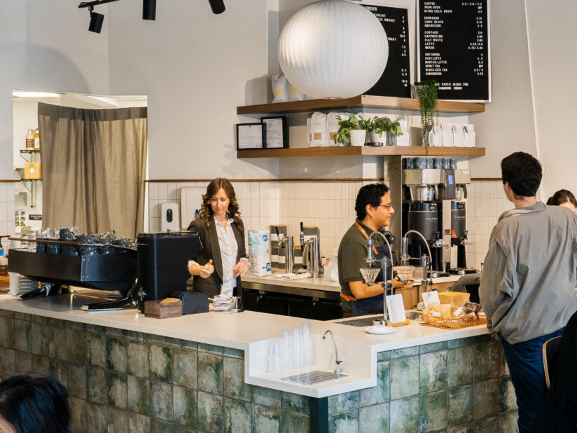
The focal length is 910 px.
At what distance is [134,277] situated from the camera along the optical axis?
17.4ft

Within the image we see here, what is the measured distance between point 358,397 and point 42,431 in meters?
2.12

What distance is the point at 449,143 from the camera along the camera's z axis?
272 inches

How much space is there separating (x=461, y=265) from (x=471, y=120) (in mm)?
1179

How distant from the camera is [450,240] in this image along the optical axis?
6.85m

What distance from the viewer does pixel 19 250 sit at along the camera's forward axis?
5.90 meters

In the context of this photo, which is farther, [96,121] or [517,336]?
[96,121]

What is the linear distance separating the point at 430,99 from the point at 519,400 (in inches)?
115

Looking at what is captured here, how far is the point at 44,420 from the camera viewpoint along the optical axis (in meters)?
2.09

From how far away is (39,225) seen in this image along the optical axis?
8.37 m

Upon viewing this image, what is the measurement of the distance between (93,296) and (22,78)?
2178 millimetres

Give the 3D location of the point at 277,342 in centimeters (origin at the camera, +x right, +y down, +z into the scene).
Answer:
(-5, 57, 414)

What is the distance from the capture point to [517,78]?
6.90m

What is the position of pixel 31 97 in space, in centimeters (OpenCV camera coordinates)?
(-208, -97, 747)

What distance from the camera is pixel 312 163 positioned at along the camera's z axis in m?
7.19

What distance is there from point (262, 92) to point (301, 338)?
354 centimetres

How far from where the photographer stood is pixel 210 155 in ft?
24.1

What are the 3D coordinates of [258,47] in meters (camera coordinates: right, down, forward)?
(-0.24, -1.37, 7.33)

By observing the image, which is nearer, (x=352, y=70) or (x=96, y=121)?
(x=352, y=70)

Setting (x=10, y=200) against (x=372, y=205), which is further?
(x=10, y=200)

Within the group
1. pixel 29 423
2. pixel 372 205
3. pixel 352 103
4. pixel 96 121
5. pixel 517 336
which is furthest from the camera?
pixel 96 121

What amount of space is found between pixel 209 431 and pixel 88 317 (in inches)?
42.1

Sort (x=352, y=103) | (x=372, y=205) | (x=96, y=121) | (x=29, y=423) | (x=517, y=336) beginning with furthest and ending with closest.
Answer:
(x=96, y=121), (x=352, y=103), (x=372, y=205), (x=517, y=336), (x=29, y=423)
